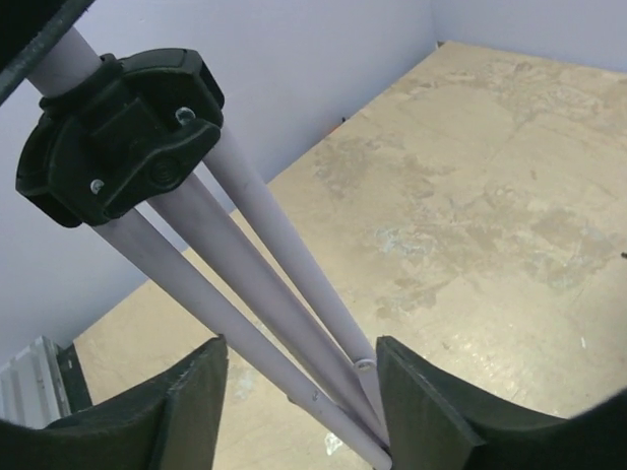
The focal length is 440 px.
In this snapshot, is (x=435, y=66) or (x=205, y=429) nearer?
(x=205, y=429)

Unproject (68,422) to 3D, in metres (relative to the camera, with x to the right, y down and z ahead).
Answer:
(-0.041, 0.032, 0.073)

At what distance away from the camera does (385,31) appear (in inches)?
25.89

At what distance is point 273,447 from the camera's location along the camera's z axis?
377 mm

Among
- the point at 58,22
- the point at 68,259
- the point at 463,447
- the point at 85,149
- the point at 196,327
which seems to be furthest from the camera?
the point at 68,259

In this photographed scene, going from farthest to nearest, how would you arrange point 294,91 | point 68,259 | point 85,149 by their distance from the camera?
1. point 294,91
2. point 68,259
3. point 85,149

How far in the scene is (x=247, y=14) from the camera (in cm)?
53.3

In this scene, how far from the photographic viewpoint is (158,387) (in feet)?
0.308

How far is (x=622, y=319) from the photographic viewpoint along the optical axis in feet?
1.128

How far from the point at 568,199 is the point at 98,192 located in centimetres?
43.8

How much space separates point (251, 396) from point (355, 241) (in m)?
0.198

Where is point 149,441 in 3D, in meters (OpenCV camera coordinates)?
(-0.027, 0.035, 0.073)

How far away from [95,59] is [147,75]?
0.015 meters

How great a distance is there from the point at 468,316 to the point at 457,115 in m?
0.295

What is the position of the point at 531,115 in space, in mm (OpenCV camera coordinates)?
(259, -142, 525)

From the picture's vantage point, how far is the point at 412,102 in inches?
24.66

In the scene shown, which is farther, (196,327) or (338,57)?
(338,57)

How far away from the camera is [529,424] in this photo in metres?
0.066

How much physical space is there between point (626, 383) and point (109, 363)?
50.6cm

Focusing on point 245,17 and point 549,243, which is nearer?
point 549,243

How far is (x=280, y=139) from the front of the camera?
25.16 inches

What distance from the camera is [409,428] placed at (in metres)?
0.102

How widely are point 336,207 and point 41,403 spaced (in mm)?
417
